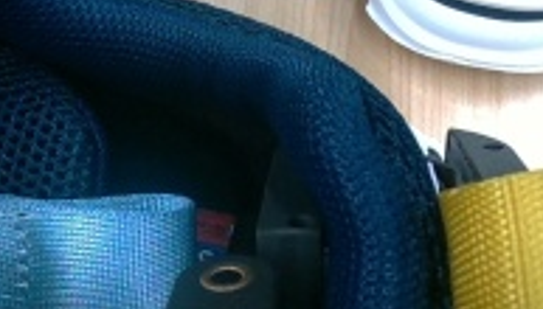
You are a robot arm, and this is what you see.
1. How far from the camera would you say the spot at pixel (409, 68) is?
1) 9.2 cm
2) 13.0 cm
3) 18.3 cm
3) 18.3 cm
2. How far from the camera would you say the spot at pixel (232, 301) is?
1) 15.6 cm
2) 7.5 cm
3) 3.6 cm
2) 7.5 cm
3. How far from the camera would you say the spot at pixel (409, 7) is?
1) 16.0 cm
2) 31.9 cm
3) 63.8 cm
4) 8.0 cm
1) 16.0 cm
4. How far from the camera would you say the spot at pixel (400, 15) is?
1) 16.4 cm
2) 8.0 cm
1) 16.4 cm
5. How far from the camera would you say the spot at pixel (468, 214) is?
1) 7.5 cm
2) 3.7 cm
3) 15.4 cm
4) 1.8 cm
1) 7.5 cm
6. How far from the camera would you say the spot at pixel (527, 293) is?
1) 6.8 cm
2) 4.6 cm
1) 6.8 cm
